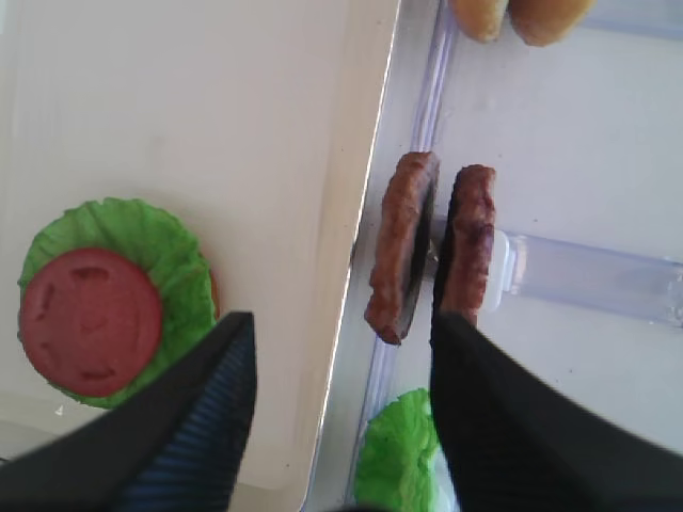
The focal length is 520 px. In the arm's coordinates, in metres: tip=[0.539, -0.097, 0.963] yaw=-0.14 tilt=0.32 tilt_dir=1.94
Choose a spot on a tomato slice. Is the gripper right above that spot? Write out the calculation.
Tomato slice: pixel (91, 306)
Spot straight below the gripper: (376, 279)
Offset right in the image ≈ -0.164 m
Offset up in the image ≈ -0.030 m
Image right, in the arm's axes = (cos(yaw), sin(yaw)) = (cos(-0.14), sin(-0.14)) = (0.990, -0.140)
Image up, in the arm's axes = (-sin(yaw), cos(yaw)) = (0.140, 0.990)
Move = offset right × image right + offset up × image up = -0.164 × (0.990, -0.140) + (-0.030) × (0.140, 0.990) = (-0.167, -0.007) m
Goal = tip + move = (0.539, -0.097) + (-0.167, -0.007) = (0.372, -0.104) m
Distance to move = √((-0.167)² + (-0.007)²) = 0.167 m
Lined up (within 0.02 m)? 0.167 ≥ 0.02, so no
